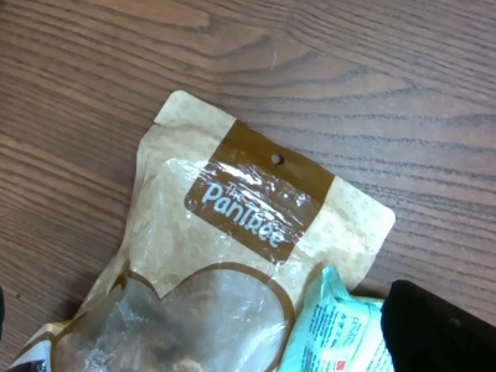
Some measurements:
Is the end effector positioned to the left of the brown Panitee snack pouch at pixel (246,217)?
yes
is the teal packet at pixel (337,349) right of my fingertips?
yes
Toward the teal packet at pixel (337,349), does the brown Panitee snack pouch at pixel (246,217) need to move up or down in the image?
down
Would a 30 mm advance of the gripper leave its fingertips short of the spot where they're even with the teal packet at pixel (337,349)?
yes
